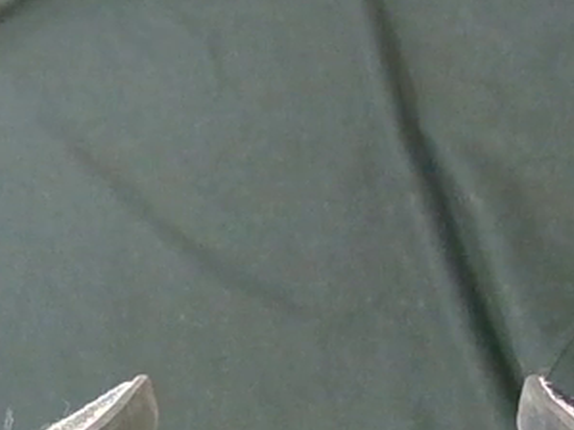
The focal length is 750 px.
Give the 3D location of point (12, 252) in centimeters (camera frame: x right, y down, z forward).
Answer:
(-15.0, 2.2, 42.4)

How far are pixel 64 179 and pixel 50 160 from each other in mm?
16

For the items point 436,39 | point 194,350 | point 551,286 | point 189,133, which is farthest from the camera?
point 189,133

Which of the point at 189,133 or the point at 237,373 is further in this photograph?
the point at 189,133

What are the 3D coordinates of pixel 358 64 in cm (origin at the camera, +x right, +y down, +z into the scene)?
(3.2, -6.6, 34.1)

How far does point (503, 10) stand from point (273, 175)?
122 mm

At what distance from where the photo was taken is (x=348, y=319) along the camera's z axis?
318 millimetres

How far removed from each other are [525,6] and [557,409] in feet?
0.746

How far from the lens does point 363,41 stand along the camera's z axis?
342 millimetres

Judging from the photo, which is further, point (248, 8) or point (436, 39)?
point (248, 8)

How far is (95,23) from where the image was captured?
42.6 cm

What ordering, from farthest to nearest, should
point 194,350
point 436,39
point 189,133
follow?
point 189,133 > point 194,350 > point 436,39

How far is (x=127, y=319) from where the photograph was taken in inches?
14.80

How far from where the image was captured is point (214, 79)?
37.9 cm

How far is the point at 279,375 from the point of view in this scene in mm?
328

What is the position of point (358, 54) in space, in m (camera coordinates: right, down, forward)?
(0.032, -0.070, 0.342)

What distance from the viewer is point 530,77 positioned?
11.85 inches

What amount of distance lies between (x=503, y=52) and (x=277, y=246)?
0.418ft

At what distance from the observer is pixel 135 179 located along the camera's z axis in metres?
0.391

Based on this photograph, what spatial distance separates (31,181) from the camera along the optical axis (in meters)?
0.427

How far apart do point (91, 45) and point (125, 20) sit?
0.025 meters

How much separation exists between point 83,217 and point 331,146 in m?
0.145

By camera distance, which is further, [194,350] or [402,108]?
[194,350]
